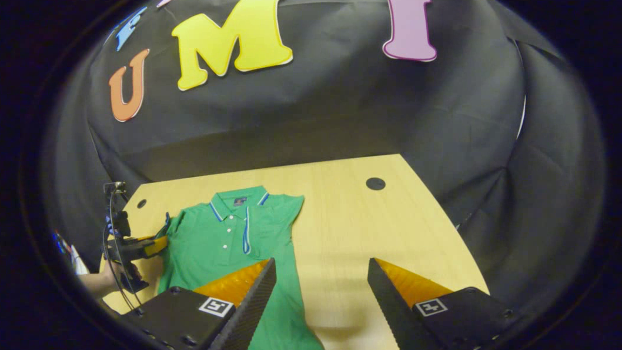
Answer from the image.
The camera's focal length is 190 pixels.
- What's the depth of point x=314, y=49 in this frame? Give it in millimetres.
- 343 millimetres
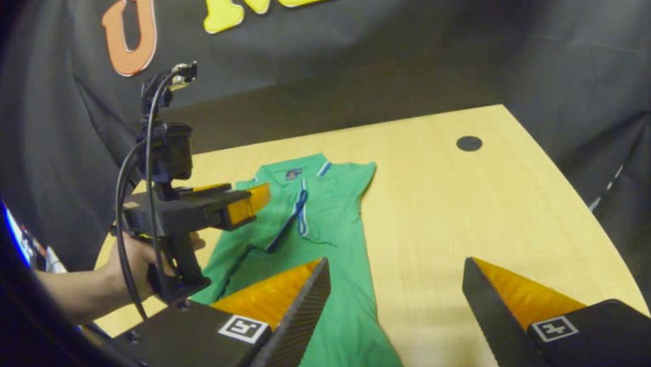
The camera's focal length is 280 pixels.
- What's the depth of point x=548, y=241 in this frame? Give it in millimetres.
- 281 millimetres
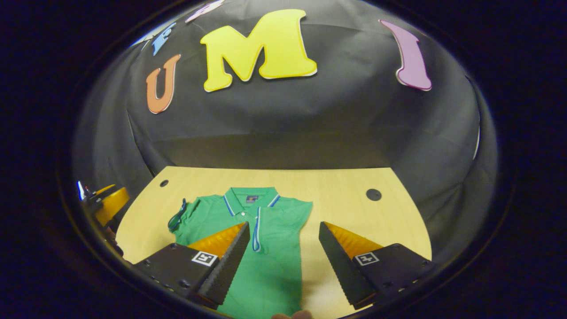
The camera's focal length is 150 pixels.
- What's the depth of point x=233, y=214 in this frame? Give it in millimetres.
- 356 millimetres
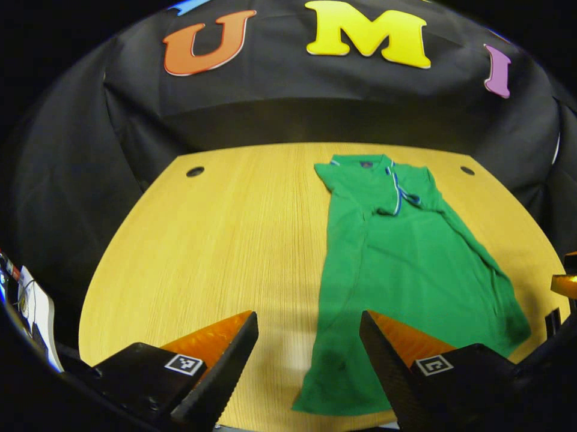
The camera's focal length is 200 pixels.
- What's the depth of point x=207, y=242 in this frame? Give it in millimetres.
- 284 millimetres
